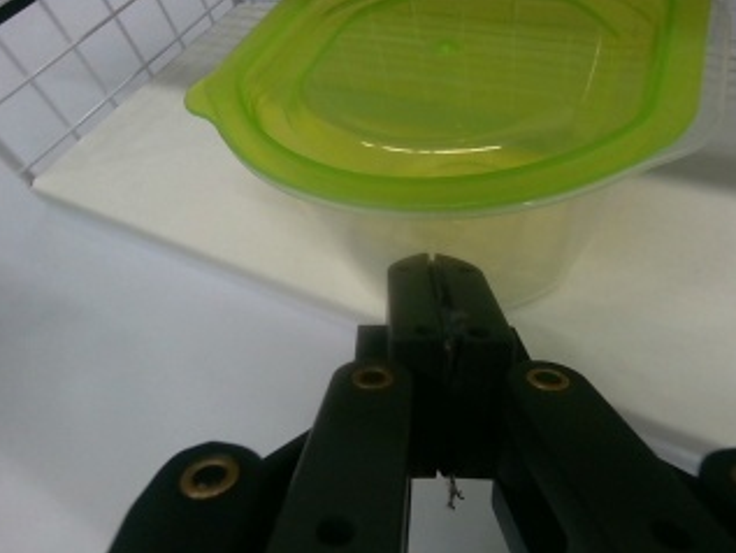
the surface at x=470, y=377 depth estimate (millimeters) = 78
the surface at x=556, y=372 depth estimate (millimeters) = 73
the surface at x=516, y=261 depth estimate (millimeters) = 129
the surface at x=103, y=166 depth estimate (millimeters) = 217
